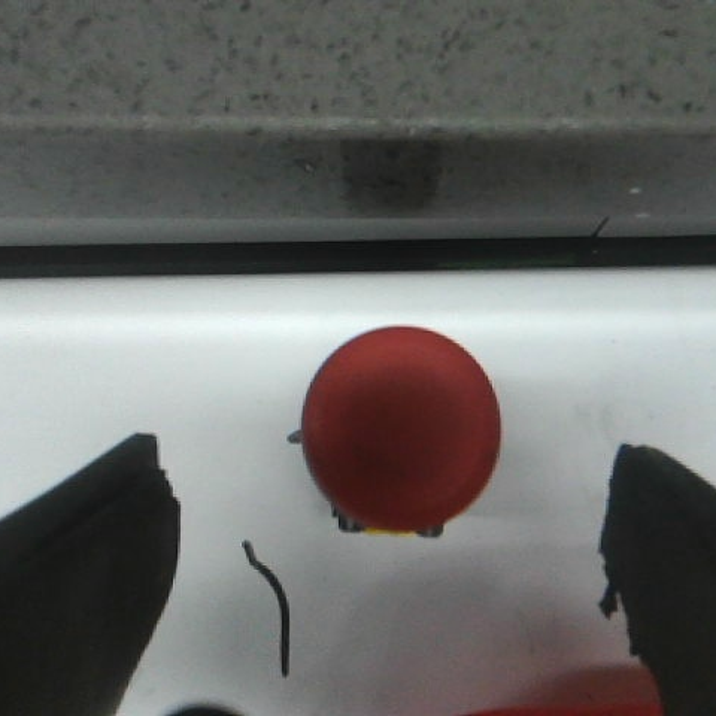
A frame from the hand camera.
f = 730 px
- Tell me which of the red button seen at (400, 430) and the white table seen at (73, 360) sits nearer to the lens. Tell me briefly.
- The red button, it seems.
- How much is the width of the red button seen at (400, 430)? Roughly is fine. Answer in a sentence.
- It's about 4cm across.
